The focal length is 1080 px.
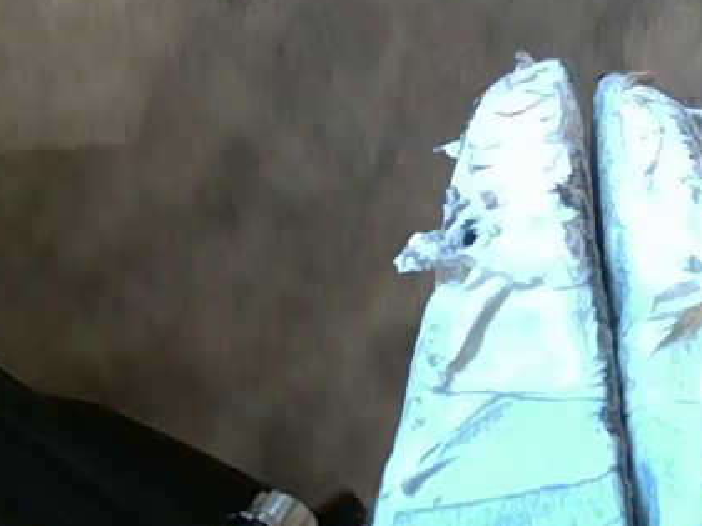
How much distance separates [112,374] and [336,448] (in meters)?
0.123

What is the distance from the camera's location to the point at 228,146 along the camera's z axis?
546 millimetres

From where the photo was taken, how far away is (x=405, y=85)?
0.523m

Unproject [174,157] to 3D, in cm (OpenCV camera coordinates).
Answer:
(-8.6, -5.3, 55.2)

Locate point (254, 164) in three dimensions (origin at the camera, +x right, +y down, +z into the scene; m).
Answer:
(-0.046, -0.050, 0.546)

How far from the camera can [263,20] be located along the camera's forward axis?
1.723 ft

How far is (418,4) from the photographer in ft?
1.674

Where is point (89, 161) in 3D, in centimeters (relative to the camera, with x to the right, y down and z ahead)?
(-12.9, -5.2, 56.0)

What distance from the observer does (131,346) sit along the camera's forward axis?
58.4cm

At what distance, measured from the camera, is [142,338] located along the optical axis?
582mm

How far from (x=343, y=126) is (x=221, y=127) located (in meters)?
0.061

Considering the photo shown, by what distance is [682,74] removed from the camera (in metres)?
0.498

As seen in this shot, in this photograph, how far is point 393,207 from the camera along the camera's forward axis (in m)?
0.541

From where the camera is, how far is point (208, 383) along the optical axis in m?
0.583
